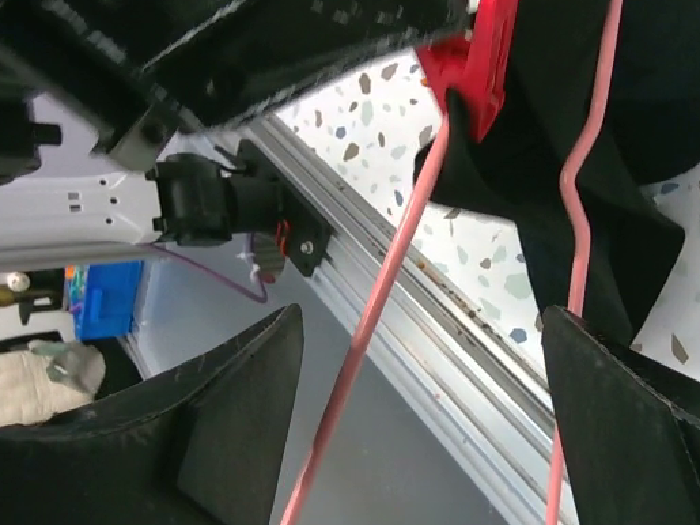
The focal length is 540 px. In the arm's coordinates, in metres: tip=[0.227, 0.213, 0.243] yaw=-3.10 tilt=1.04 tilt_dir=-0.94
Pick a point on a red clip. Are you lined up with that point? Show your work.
Red clip: at (460, 63)
Spot straight below the gripper: (694, 255)
Offset right in the picture ≈ 0.024 m (as if seen from straight overhead; perspective puts the point's pixel left of the landing spot)
Offset up in the picture ≈ 0.062 m
Picture right, in the arm's axes = (cos(yaw), sin(yaw)) = (cos(-3.10), sin(-3.10)) = (-0.999, -0.042)
Picture up, in the arm's axes = (-sin(yaw), cos(yaw)) = (0.042, -0.999)
Move = offset right × picture right + offset up × picture up = 0.024 × (-0.999, -0.042) + 0.062 × (0.042, -0.999) = (-0.021, -0.063) m
Target = tip + move = (0.227, 0.213) + (-0.021, -0.063) = (0.206, 0.150) m
Distance to move = √((-0.021)² + (-0.063)²) = 0.066 m
Lined up (within 0.02 m)? 0.066 ≥ 0.02, so no
